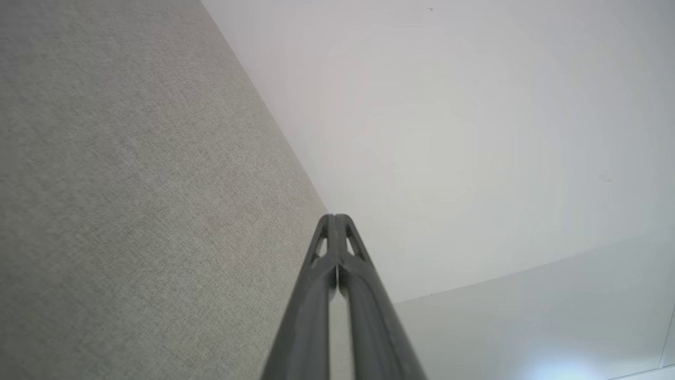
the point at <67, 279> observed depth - 0.132 m.
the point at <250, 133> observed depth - 0.351 m.
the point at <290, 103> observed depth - 0.629 m.
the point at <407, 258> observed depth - 0.814 m.
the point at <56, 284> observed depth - 0.127 m.
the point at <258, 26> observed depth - 0.562 m.
